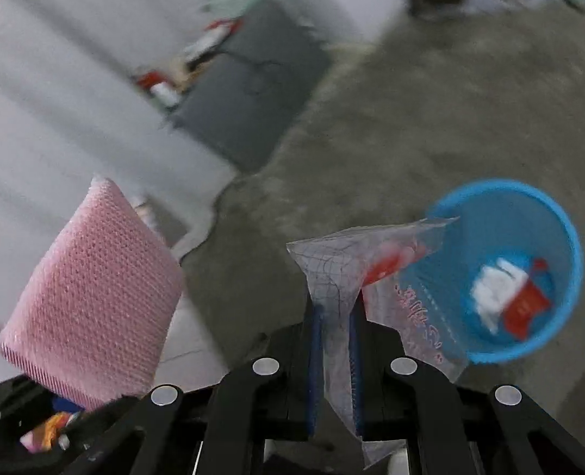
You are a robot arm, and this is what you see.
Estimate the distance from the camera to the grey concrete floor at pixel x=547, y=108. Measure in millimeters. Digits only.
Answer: 526
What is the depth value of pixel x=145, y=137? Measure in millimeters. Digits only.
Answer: 1082
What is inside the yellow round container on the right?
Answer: The round container is blue, not yellow; it holds something red and white.
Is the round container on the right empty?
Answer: No, there are red and white items inside it.
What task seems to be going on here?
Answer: The gripper seems to be picking up or moving a piece of light-coloured cloth near a round container.
